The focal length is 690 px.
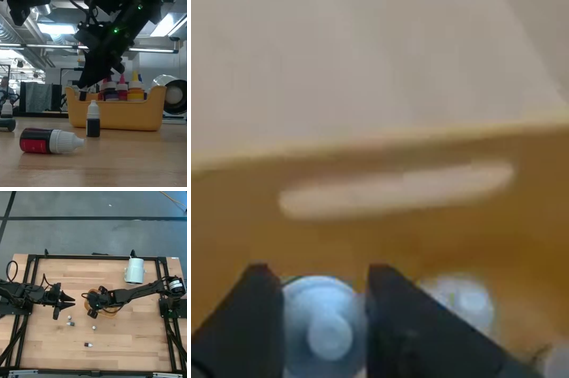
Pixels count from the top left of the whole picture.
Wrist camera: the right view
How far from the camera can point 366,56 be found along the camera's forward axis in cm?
22.2

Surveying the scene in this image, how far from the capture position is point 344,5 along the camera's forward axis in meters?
0.227

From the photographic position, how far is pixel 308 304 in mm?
95

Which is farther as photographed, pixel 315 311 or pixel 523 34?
pixel 523 34

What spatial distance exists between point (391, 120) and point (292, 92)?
0.032 m

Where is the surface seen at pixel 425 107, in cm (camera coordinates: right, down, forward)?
(1.3, -2.5, 21.9)

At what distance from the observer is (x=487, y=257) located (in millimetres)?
177

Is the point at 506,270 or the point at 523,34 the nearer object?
the point at 506,270

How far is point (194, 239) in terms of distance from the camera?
12.6 cm

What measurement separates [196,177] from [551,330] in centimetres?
11.6

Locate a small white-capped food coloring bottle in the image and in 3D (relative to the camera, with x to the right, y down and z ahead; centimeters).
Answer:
(319, 323), at (-0.9, 1.8, 9.5)

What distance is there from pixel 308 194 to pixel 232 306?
0.046 metres

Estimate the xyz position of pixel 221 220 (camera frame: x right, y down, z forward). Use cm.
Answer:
(-2.9, 0.6, 12.6)

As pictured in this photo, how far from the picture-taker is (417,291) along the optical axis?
0.327 feet

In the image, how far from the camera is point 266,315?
0.086 meters

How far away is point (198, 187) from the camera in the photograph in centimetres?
11.7

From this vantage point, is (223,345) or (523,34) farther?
(523,34)

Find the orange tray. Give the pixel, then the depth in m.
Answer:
[421,170], 0.137 m

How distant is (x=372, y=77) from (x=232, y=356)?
15.6cm
